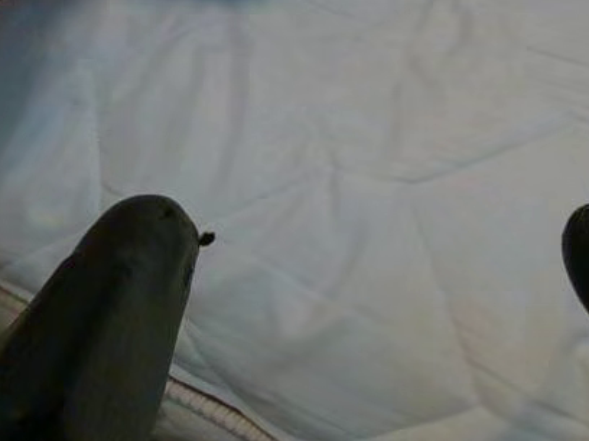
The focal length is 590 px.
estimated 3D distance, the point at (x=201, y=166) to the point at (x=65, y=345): 8.7 inches
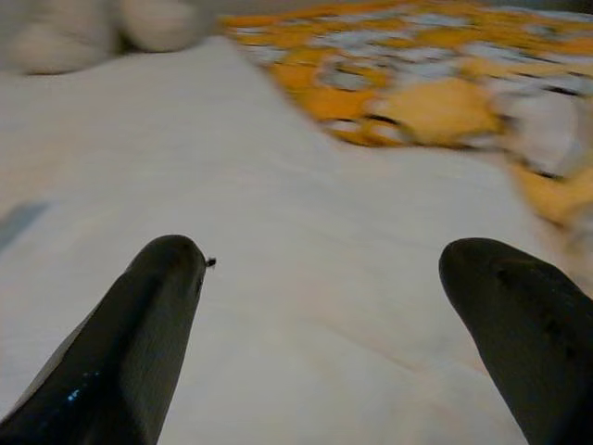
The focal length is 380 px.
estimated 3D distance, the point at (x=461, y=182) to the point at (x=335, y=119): 7.7 inches
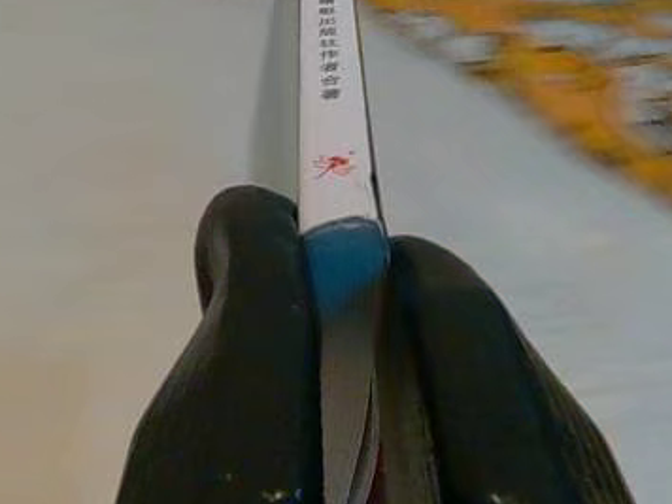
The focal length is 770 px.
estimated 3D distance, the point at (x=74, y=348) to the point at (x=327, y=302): 11.7 inches
